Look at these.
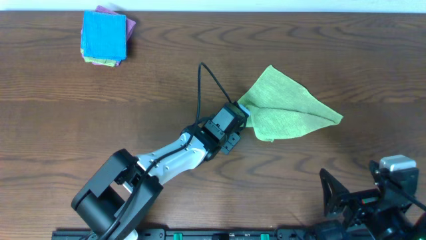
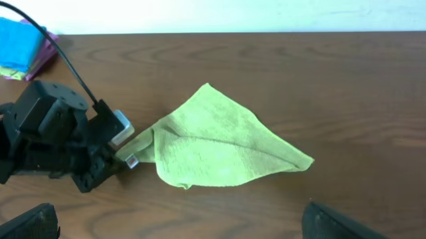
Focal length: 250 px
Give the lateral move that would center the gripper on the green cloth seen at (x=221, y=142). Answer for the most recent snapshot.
right: 8.5 cm

